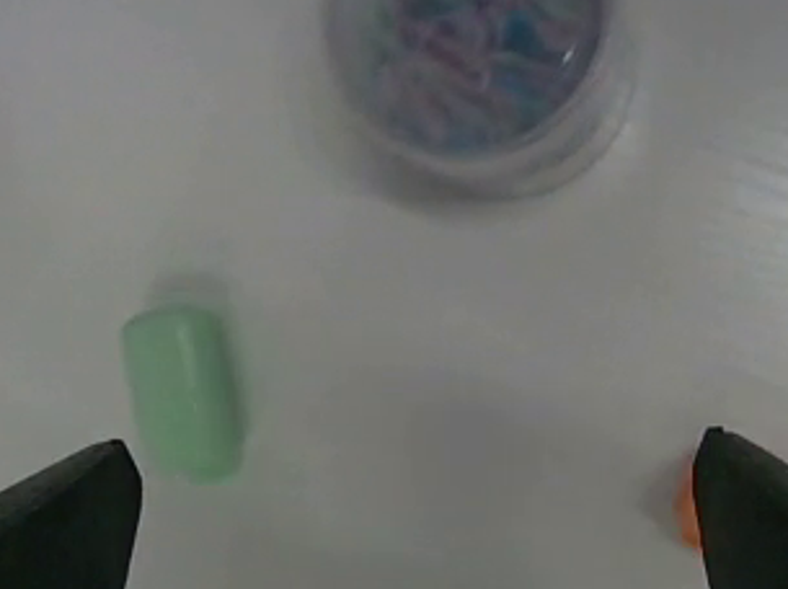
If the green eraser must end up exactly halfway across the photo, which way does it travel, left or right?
right
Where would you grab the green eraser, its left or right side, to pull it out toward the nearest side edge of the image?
left
